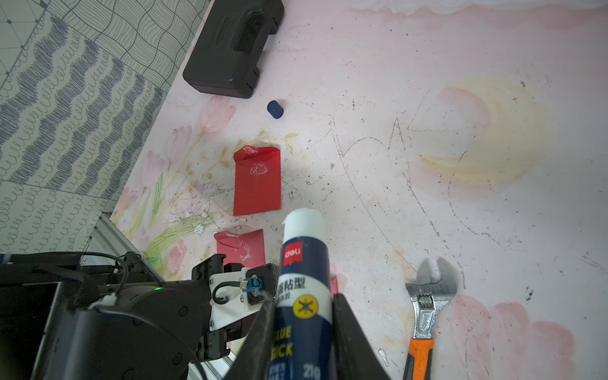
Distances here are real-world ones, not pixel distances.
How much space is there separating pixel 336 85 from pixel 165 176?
472 millimetres

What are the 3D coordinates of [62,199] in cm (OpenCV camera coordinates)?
(-62.5, 3.3, 55.6)

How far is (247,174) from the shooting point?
0.44 m

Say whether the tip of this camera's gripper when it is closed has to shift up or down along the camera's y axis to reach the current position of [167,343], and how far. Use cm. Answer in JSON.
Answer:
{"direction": "down", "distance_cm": 5.4}

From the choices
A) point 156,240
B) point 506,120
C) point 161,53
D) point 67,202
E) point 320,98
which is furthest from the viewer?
point 161,53

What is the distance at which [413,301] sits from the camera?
0.26m

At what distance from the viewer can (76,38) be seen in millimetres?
494

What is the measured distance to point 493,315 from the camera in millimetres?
241

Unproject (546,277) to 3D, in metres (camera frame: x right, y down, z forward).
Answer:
(0.267, 0.093, 0.231)

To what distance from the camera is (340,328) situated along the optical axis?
0.07 meters

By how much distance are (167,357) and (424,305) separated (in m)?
0.27

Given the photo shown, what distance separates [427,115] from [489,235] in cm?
17.3

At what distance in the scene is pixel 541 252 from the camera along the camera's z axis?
9.31 inches

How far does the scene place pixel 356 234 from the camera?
12.71 inches

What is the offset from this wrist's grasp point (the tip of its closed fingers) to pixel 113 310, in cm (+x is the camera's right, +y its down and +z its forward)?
(-11.8, 2.2, 3.7)

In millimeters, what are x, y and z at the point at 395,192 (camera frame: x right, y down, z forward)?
(140, 9, 314)

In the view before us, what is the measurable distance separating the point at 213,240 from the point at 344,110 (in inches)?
13.70

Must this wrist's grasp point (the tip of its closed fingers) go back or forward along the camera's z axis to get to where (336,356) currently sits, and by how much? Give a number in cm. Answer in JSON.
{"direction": "back", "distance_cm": 3.0}

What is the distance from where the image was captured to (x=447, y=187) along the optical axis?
11.34 inches

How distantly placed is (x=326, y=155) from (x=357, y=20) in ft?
0.87

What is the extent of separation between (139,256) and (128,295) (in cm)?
45.9

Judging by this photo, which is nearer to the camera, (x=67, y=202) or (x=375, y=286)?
(x=375, y=286)

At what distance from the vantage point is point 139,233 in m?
0.54

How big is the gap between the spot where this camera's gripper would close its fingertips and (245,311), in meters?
0.16

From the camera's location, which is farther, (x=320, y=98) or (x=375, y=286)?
(x=320, y=98)

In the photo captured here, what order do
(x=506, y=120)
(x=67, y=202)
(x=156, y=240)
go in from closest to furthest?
(x=506, y=120), (x=156, y=240), (x=67, y=202)
